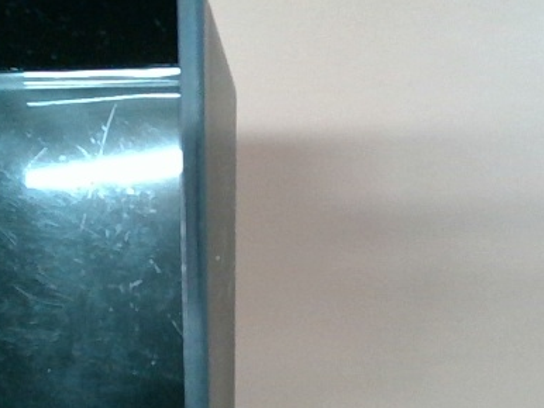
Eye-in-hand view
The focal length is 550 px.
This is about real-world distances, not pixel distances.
* **Euclidean point x=430, y=365–point x=90, y=189:** 15.1 in.
* **depth to point x=526, y=327:** 19.3 in.
* **depth to point x=354, y=359:** 19.1 in.
* **line length point x=439, y=113 to point x=354, y=359:** 8.9 in.
* **far object point x=430, y=365 vs point x=90, y=189:** Point x=430, y=365.
